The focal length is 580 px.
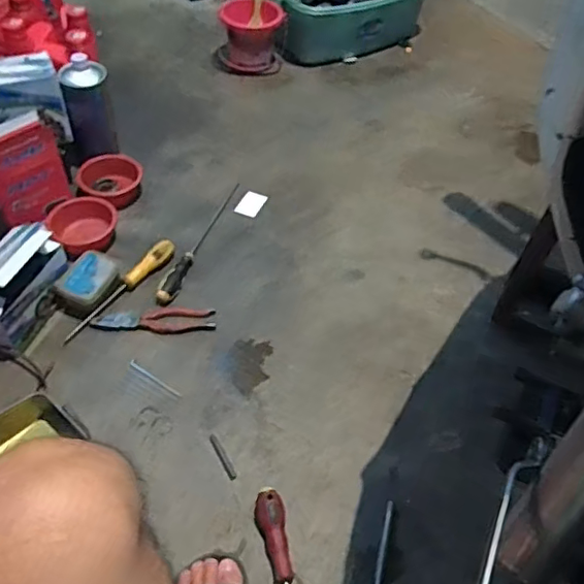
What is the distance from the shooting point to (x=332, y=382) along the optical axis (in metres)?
0.94

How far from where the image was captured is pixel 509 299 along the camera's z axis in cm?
102.1

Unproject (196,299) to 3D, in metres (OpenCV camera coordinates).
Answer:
(-0.170, 0.014, 1.035)

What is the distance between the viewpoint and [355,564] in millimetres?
760

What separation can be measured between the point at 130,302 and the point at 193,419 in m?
0.26

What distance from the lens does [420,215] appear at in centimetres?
123.3

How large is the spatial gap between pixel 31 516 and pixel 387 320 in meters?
0.81

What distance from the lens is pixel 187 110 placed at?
1.41m

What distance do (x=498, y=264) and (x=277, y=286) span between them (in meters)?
0.44

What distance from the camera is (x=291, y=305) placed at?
105.2 centimetres

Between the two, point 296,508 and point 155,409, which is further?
point 155,409

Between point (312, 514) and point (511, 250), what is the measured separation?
676 mm

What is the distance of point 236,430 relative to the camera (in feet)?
2.88

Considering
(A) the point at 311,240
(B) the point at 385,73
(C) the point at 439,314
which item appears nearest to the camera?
(C) the point at 439,314

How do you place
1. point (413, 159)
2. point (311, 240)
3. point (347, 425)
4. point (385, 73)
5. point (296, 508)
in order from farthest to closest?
1. point (385, 73)
2. point (413, 159)
3. point (311, 240)
4. point (347, 425)
5. point (296, 508)

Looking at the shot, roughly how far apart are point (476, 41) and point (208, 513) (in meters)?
1.58

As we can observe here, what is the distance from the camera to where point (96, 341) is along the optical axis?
0.97m

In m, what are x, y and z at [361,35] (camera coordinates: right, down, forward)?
(0.196, -0.721, 1.637)

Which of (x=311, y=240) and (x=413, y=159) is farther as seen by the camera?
(x=413, y=159)

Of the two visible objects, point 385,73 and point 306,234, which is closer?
point 306,234

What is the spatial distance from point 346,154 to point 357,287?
1.336 ft

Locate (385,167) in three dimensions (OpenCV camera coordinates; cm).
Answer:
(21.4, -28.5, 133.3)

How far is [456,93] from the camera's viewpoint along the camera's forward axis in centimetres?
154.7
